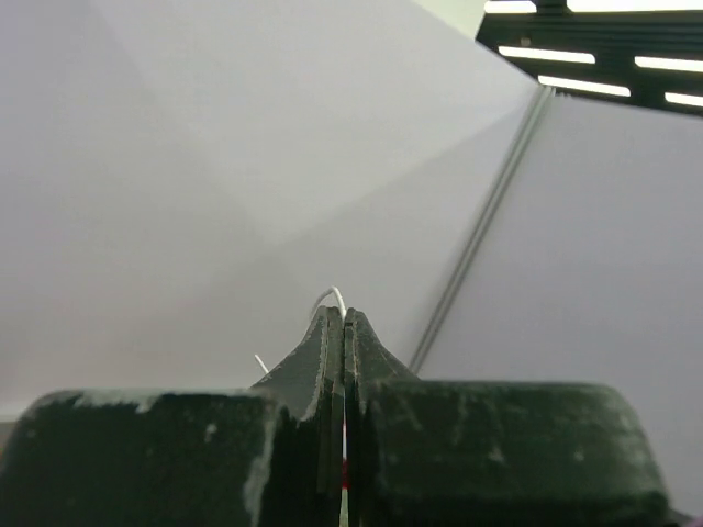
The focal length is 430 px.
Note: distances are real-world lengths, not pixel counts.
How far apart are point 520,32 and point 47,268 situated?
17.931ft

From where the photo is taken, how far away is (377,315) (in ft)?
3.75

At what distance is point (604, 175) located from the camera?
96.0 cm

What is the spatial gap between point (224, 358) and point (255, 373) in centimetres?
9.7

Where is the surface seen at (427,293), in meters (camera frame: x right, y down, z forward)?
(0.211, 0.078, 1.209)

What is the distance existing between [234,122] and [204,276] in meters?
0.30

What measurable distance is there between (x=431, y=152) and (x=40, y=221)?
2.553 feet

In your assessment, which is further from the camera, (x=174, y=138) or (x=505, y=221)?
(x=505, y=221)

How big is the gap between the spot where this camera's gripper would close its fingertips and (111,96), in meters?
0.67

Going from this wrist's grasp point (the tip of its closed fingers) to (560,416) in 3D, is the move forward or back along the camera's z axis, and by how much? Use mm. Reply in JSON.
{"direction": "back", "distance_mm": 116}

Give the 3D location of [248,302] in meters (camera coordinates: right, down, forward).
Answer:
(-0.222, 0.078, 0.924)

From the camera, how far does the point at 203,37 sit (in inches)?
26.62

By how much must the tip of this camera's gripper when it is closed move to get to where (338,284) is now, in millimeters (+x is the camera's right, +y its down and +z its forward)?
(-29, 27, 882)

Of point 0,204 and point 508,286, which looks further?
point 508,286

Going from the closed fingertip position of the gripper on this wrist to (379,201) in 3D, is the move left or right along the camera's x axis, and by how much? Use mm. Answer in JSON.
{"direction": "right", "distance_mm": 65}

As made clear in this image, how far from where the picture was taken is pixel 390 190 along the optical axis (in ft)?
3.25

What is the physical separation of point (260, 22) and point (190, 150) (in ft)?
0.80

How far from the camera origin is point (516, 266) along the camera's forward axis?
1.08 metres

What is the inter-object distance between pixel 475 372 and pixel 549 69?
4950 millimetres

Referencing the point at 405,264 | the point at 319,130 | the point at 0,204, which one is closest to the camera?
the point at 0,204

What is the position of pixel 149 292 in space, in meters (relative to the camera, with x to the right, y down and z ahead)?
(-0.380, 0.050, 0.805)

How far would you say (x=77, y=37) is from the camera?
0.60m

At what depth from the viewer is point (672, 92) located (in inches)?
161.53

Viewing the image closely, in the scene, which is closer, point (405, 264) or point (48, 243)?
point (48, 243)

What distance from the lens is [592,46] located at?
4.33 metres

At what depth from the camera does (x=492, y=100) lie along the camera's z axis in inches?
41.00

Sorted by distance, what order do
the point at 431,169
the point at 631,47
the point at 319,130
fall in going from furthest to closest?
the point at 631,47, the point at 431,169, the point at 319,130
